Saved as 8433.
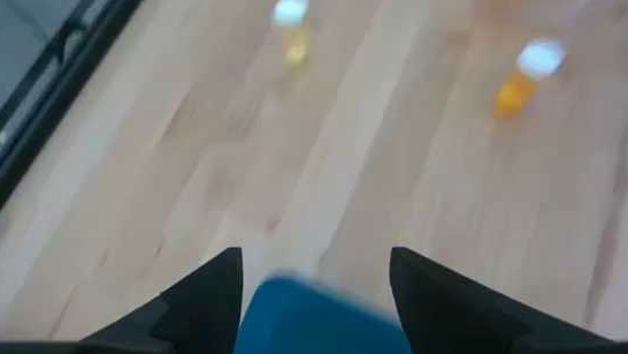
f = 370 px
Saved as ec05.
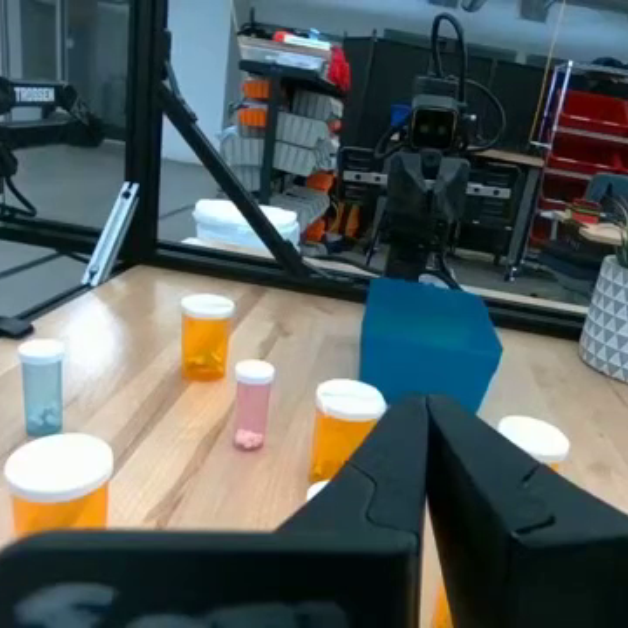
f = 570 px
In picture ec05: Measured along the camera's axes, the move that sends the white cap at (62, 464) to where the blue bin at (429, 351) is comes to 19.3 centimeters right, 3.9 centimeters up and 22.1 centimeters forward.
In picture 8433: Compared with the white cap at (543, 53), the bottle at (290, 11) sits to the left in the photo.
